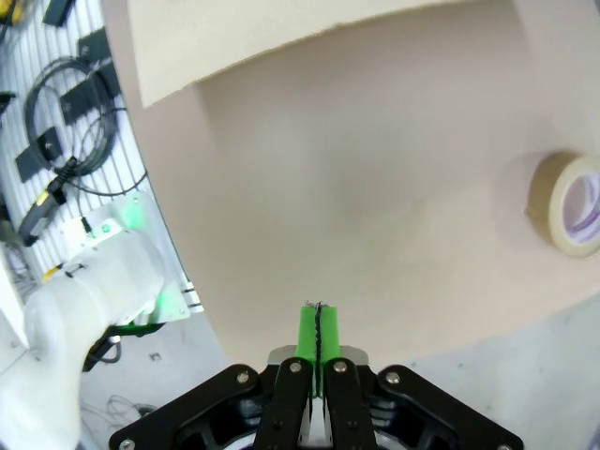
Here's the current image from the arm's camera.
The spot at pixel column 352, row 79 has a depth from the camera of 30.9 centimetres.
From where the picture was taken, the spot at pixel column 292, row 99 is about 32.2 centimetres away.
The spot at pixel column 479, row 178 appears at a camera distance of 32.2 centimetres.
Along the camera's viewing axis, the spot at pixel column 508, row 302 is 35.9 centimetres out.
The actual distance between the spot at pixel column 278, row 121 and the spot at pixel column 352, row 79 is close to 8.6 centimetres.
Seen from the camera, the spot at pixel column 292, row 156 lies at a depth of 34.0 centimetres.
